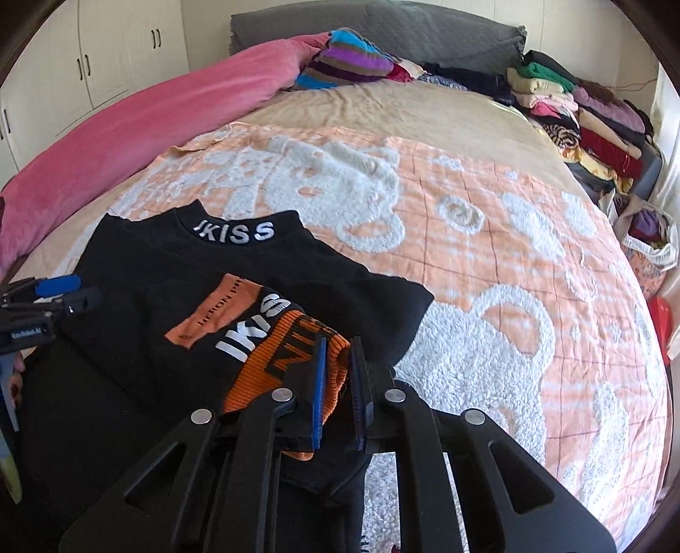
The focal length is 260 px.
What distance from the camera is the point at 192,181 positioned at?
0.356 meters

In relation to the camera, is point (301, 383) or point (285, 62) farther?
point (285, 62)

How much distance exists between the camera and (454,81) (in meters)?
1.097

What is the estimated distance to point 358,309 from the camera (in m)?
0.171

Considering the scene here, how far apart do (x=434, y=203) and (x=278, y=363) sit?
0.889 ft

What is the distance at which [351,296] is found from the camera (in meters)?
0.178

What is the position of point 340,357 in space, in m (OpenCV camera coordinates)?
(0.001, 0.036, 0.119)

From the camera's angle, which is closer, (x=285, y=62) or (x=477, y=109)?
(x=285, y=62)

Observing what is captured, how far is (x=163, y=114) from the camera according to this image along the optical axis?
16.86 inches

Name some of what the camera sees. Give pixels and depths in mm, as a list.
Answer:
- orange blanket (489, 238): 263 mm
- black sweater (170, 272): 201 mm

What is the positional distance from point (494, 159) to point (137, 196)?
69.5cm

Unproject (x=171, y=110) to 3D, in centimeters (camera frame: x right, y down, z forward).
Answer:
(-40.6, -41.2, 43.9)

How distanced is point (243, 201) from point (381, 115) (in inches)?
18.49

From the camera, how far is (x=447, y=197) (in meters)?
0.310

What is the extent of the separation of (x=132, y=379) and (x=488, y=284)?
1.041 feet

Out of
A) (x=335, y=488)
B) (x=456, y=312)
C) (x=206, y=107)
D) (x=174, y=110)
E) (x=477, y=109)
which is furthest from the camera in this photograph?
(x=477, y=109)

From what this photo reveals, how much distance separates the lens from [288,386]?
0.270 feet

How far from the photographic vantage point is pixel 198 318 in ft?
0.531
